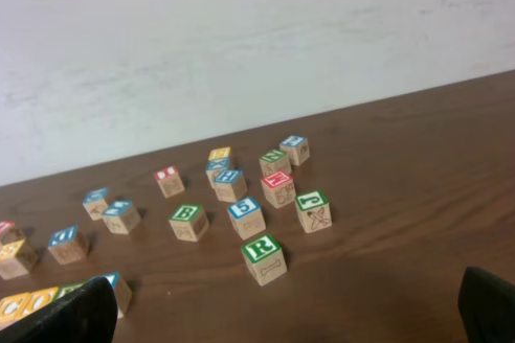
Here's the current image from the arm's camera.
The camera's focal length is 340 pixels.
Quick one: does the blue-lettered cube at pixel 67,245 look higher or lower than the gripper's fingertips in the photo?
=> higher
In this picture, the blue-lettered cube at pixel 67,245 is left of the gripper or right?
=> left
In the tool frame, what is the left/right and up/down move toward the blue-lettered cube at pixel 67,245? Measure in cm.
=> 24.6 cm left, then 15.7 cm down
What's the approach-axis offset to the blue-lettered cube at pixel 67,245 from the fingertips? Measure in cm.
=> 24.9 cm
